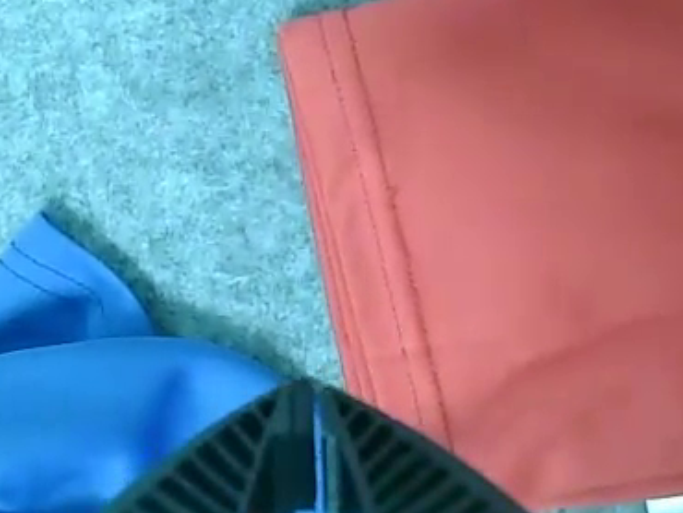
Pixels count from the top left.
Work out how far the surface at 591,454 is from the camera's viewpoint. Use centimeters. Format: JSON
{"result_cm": 22.7}
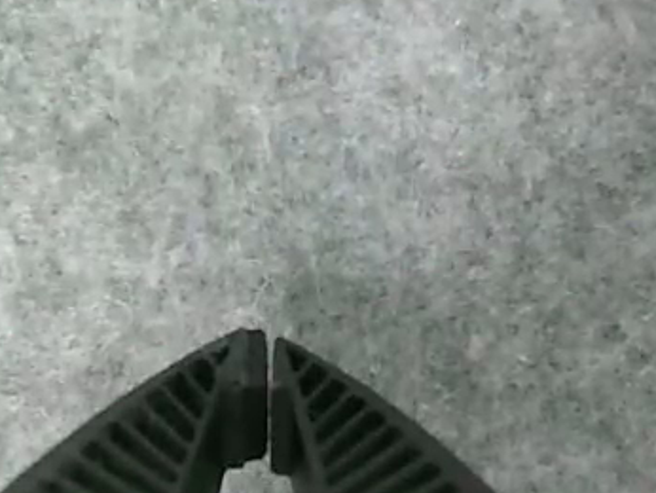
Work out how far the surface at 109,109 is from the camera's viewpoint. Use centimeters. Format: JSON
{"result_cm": 14.3}
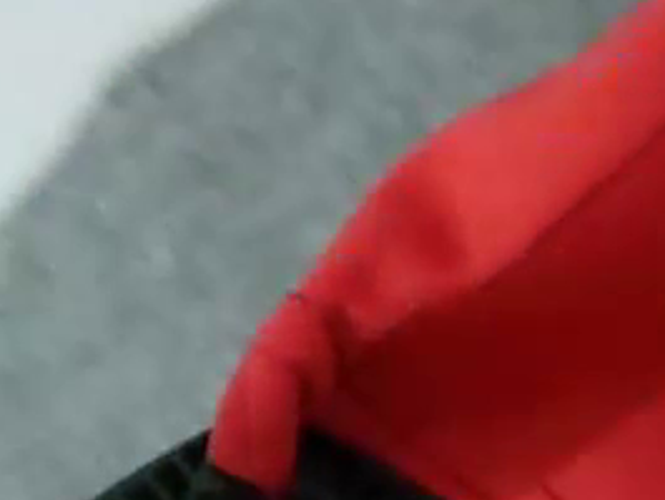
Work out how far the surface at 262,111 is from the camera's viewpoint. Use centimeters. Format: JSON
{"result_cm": 29.4}
